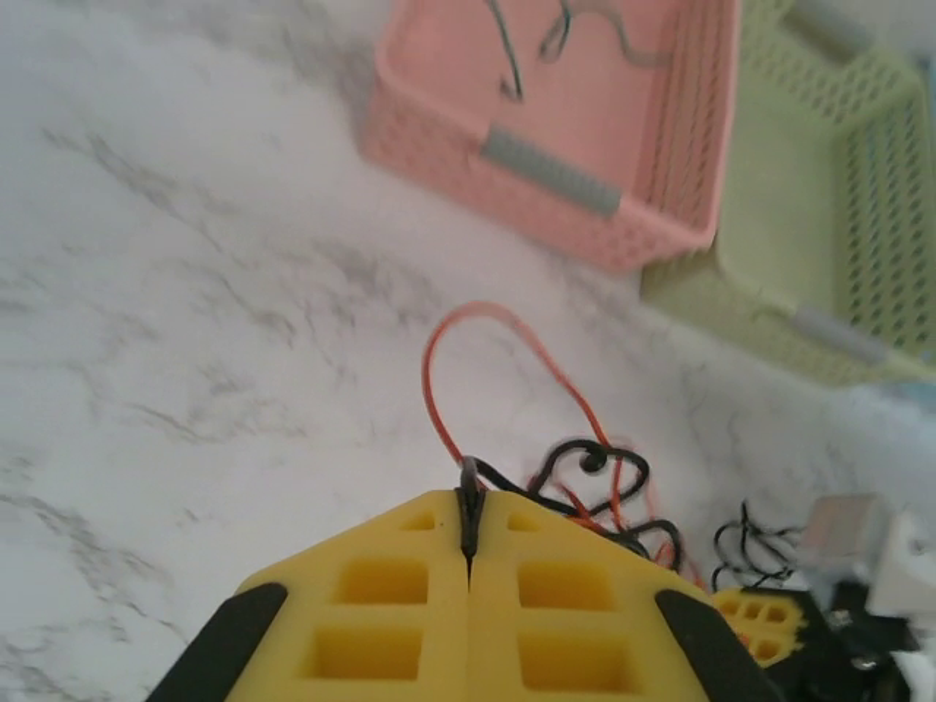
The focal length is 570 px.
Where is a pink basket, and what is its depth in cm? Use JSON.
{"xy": [595, 139], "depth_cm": 41.9}
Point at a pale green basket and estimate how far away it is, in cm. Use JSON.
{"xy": [816, 274], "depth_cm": 48.0}
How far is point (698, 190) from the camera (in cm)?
34.9
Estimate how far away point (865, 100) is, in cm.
50.4
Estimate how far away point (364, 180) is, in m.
0.343
